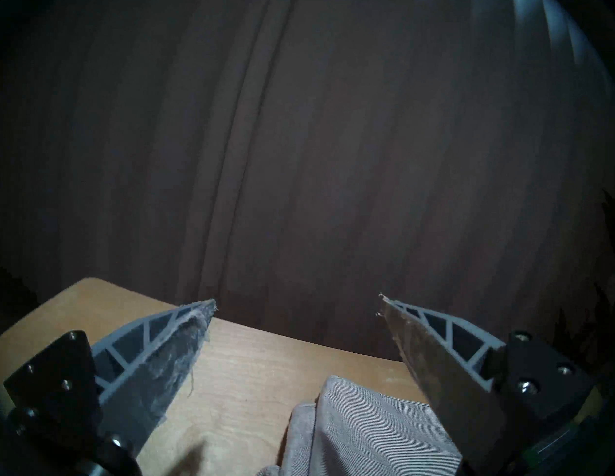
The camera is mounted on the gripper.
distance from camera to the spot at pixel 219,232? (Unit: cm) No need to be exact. 83 cm
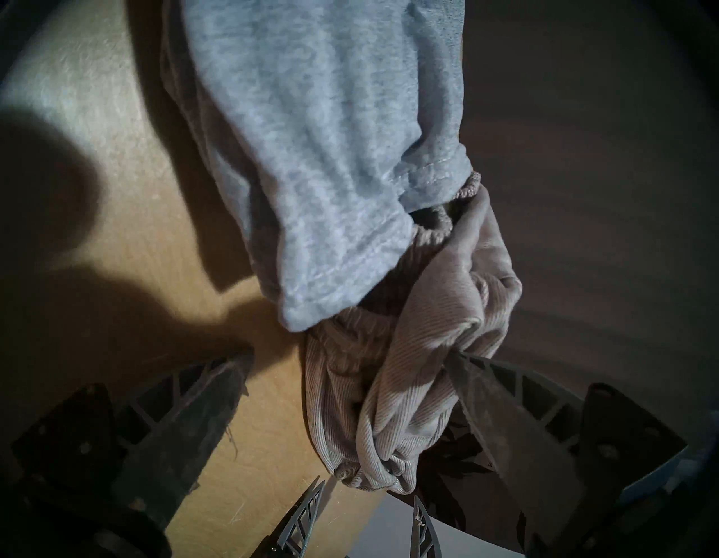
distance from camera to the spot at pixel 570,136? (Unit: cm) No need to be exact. 59 cm
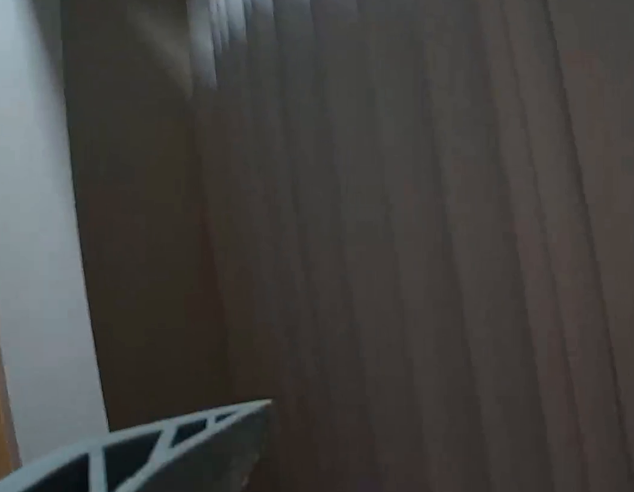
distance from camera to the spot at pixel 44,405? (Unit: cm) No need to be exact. 145 cm
